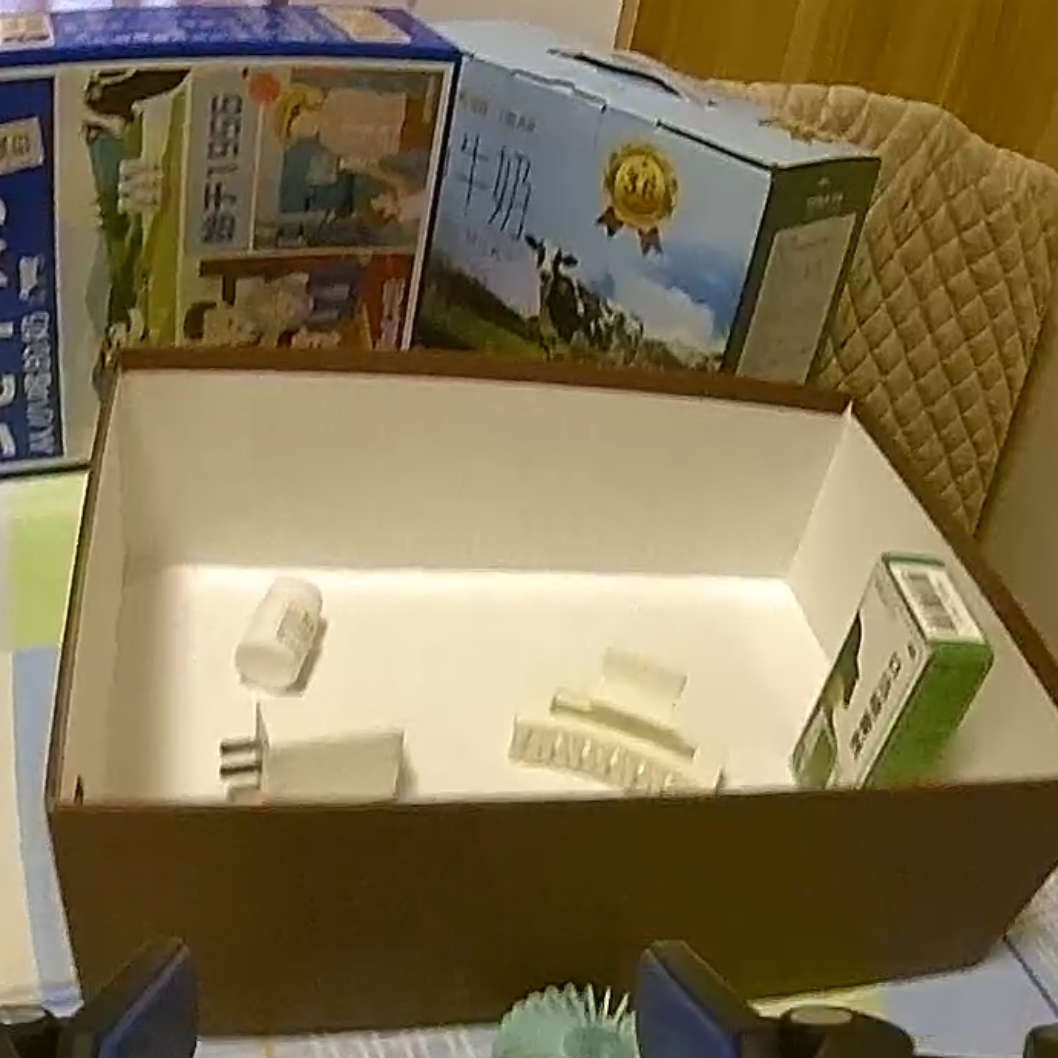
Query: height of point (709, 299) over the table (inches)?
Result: roughly 4.8 in
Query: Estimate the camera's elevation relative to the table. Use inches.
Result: roughly 13.3 in
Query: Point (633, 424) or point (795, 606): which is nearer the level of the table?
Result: point (795, 606)
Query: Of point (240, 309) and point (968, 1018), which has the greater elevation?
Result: point (240, 309)
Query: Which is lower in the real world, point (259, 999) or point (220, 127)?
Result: point (259, 999)
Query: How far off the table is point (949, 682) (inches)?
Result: roughly 4.1 in
